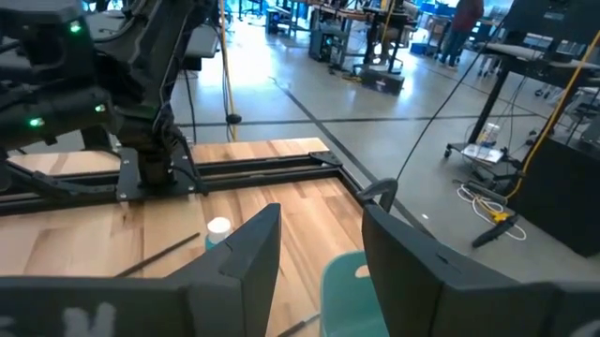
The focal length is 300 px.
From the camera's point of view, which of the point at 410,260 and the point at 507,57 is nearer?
the point at 410,260

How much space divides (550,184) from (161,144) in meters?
2.333

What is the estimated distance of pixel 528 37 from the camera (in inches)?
91.48

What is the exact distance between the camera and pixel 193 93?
3360 millimetres

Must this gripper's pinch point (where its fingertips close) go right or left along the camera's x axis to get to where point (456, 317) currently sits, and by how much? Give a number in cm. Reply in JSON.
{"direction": "right", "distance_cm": 1.9}

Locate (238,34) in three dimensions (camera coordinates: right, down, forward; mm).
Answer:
(-1123, -2582, 5723)

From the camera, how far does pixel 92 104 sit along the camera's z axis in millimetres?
325

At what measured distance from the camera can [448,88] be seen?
4.831 m

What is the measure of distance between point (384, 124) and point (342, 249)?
300.0 centimetres

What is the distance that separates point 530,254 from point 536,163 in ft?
1.947

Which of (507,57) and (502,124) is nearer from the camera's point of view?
(507,57)

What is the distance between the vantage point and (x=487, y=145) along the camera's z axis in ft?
8.719

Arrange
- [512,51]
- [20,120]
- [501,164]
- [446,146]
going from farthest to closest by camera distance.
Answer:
[446,146] > [501,164] > [512,51] > [20,120]

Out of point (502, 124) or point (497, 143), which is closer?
point (497, 143)

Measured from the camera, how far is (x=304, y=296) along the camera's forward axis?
41.2 centimetres

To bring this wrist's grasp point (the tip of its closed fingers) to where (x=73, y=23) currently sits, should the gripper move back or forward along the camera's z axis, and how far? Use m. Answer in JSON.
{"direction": "forward", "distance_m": 0.174}

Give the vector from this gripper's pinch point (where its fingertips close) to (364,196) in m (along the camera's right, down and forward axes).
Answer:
(0.117, 0.031, 0.477)

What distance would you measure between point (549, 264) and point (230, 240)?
2294mm

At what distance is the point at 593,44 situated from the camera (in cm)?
168.3

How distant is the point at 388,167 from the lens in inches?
98.43

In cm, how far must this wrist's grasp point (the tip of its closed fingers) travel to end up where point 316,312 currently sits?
33.0

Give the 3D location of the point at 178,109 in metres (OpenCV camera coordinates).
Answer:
(-1.168, -0.602, 2.963)

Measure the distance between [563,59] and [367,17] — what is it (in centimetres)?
305.2

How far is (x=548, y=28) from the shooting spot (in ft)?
6.621

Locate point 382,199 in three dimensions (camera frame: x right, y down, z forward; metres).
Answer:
(0.174, 0.061, 0.627)

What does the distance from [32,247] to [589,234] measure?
2548 mm

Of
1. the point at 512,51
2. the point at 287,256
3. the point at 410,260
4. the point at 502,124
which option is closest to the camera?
the point at 410,260
